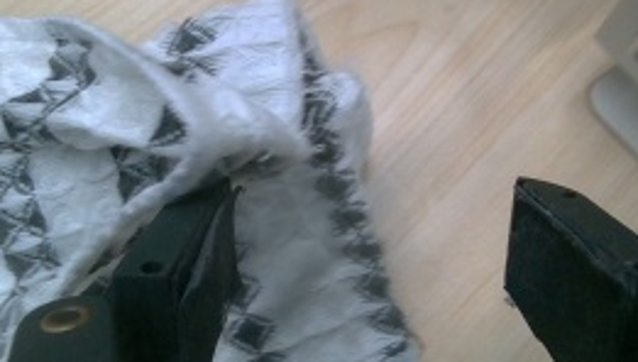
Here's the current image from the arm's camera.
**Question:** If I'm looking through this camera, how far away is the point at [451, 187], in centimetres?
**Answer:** 16.3 cm

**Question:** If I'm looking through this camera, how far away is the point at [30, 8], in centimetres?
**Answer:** 19.1 cm

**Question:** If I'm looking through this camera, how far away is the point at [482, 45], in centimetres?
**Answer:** 18.2 cm

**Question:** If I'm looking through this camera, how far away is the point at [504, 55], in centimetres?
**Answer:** 18.1 cm

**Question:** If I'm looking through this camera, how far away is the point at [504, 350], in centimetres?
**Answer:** 14.5 cm

